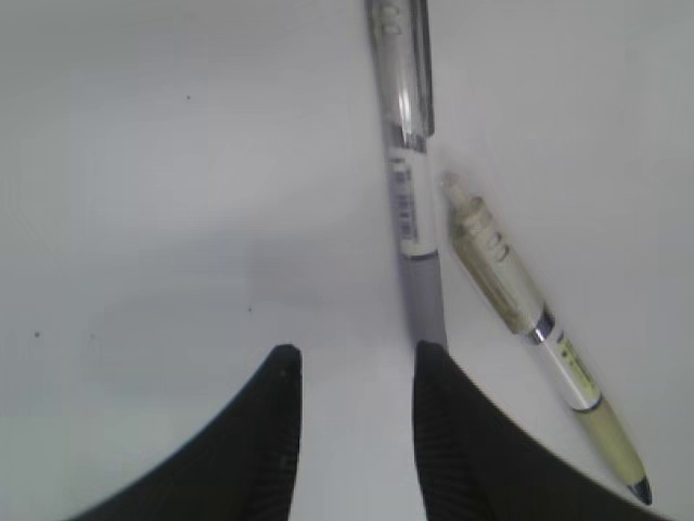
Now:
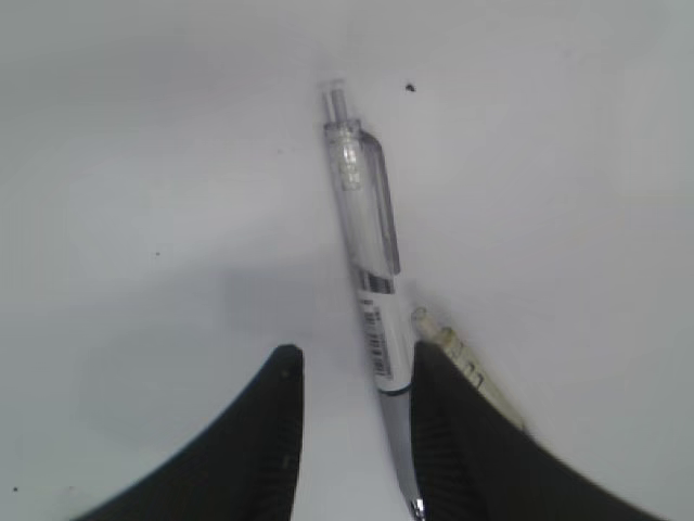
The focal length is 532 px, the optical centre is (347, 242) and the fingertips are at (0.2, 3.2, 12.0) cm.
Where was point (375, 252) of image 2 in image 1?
[410, 105]
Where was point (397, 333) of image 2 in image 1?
[426, 195]
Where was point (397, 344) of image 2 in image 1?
[425, 207]
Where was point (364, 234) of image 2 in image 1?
[401, 85]
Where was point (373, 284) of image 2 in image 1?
[405, 141]
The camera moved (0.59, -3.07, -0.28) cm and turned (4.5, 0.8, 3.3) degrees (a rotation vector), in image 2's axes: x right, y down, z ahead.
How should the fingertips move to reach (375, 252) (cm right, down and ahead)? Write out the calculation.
In image 1: (410, 105)
Lens distortion: small
Corrected for the turn = (410, 105) rotated by (-4.5, -0.8, -3.3) degrees = (395, 146)
Shift in y = 146 - 252 = -106 px
Pixels from centre = 146 - 242 = -96 px
Depth = (focal length * move down - pixels from centre * move ahead) / shift = (532 * (-3.07) - (-96) * (-0.28)) / (-106) = (-1633.24 - 26.88) / (-106) = -1660.12 / (-106) = 15.7 cm
Right of the camera = (x - centre x) * depth / focal length = (375 - 347) * 15.7 / 532 = 0.8 cm
Down from the camera = (y - centre y) * depth / focal length = (252 - 242) * 15.7 / 532 = 0.3 cm
Offset = (right, down, depth) - fingertips = (0.8, 0.3, 15.7) - (0.2, 3.2, 12.0) = (0.6, -2.9, 3.7) cm
Would the fingertips close on that exact spot? no
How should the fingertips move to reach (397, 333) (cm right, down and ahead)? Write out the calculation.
In image 1: (426, 195)
Lens distortion: small
Corrected for the turn = (426, 195) rotated by (-4.5, -0.8, -3.3) degrees = (416, 233)
Shift in y = 233 - 333 = -100 px
Pixels from centre = 233 - 242 = -9 px
Depth = (focal length * move down - pixels from centre * move ahead) / shift = (532 * (-3.07) - (-9) * (-0.28)) / (-100) = (-1633.24 - 2.52) / (-100) = -1635.76 / (-100) = 16.4 cm
Right of the camera = (x - centre x) * depth / focal length = (397 - 347) * 16.4 / 532 = 1.5 cm
Down from the camera = (y - centre y) * depth / focal length = (333 - 242) * 16.4 / 532 = 2.8 cm
Offset = (right, down, depth) - fingertips = (1.5, 2.8, 16.4) - (0.2, 3.2, 12.0) = (1.3, -0.4, 4.4) cm
Would the fingertips close on that exact spot? no
